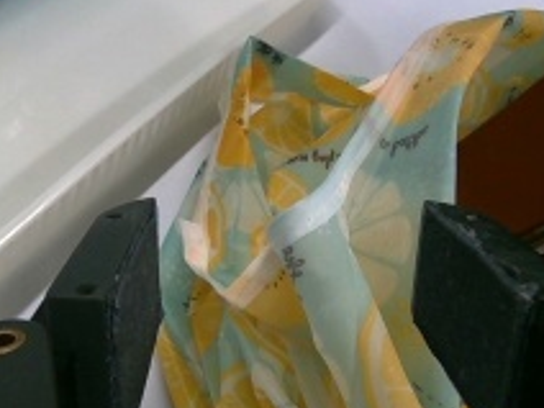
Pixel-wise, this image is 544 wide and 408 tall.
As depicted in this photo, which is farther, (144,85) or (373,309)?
(144,85)

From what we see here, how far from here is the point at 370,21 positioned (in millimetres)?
365

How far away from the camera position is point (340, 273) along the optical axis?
0.415ft

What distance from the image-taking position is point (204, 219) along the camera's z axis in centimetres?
18.5

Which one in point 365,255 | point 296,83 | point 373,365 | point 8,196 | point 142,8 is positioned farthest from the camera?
point 142,8

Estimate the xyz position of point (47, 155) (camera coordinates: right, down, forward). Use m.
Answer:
(-0.087, -0.019, 0.212)

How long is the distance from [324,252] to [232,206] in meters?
0.062

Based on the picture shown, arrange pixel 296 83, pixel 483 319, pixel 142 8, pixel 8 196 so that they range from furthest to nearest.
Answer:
pixel 142 8, pixel 296 83, pixel 8 196, pixel 483 319

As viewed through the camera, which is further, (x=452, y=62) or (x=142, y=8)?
(x=142, y=8)

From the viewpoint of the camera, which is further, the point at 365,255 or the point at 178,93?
the point at 178,93

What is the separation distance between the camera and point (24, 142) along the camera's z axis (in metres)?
0.211

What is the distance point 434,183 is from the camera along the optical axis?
0.481ft

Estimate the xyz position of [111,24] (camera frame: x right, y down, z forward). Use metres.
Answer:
(-0.077, -0.085, 0.265)

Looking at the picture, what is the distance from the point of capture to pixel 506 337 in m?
0.074

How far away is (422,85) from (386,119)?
0.016m

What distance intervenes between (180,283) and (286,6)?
145 mm

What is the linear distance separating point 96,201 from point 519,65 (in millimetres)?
173

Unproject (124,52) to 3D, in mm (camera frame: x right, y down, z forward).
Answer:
(-69, -70, 259)

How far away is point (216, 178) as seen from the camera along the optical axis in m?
0.192

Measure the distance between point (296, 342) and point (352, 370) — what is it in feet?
0.095

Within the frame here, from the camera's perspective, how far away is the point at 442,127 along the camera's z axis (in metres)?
0.151

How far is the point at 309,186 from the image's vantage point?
0.696 feet

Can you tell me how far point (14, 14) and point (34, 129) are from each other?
6.3 cm
